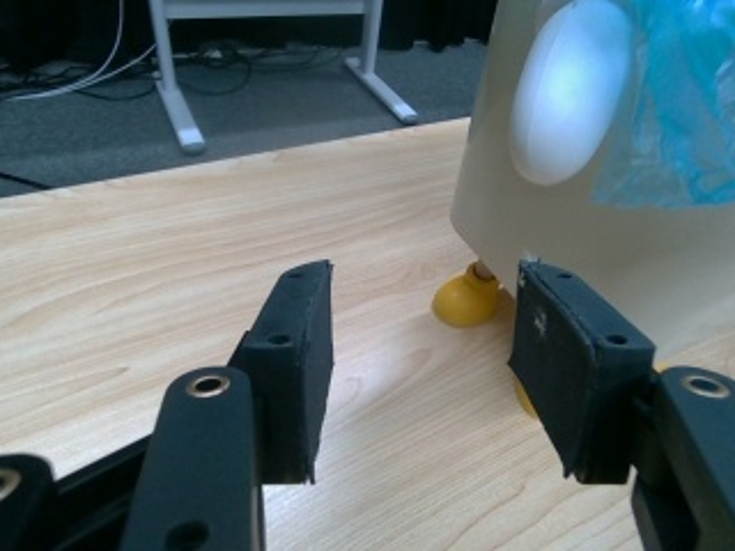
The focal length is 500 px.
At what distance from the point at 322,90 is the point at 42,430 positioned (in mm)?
1764

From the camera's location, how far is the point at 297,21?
200.2cm

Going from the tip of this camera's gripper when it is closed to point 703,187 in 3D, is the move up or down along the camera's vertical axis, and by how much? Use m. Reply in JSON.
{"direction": "up", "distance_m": 0.029}

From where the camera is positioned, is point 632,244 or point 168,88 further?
point 168,88

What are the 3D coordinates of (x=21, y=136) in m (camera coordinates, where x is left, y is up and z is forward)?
(0.983, 0.396, 1.425)

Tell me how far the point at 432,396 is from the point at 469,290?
7.5 cm

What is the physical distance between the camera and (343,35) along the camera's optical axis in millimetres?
2093

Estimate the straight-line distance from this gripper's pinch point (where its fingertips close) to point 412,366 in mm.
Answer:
197

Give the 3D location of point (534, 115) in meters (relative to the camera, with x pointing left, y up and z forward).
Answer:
(-0.041, 0.039, 0.121)

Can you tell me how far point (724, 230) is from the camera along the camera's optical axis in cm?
16.7

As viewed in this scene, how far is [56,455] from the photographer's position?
9.47 inches

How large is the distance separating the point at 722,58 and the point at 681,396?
78mm

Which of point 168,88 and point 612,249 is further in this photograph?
point 168,88

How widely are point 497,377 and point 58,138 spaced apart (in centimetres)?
155.6

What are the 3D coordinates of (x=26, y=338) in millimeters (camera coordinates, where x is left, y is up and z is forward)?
(192, -36, 282)

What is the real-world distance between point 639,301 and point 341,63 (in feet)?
6.662

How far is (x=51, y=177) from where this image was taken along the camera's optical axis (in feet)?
4.327

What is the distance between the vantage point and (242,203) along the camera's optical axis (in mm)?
386

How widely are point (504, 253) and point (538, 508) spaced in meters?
0.132

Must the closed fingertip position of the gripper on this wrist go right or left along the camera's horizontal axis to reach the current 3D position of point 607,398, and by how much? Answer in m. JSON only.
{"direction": "right", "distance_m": 0.024}

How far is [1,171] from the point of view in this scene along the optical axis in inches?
51.63

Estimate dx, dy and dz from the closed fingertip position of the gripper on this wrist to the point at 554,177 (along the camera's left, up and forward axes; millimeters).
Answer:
(-38, 34, 17)

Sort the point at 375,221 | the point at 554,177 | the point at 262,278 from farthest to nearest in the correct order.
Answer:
the point at 375,221 → the point at 262,278 → the point at 554,177

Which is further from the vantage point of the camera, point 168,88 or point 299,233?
point 168,88

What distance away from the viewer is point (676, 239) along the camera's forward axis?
0.575ft

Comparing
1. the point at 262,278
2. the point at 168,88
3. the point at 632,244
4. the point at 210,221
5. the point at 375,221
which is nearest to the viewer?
the point at 632,244

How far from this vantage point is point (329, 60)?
6.666 ft
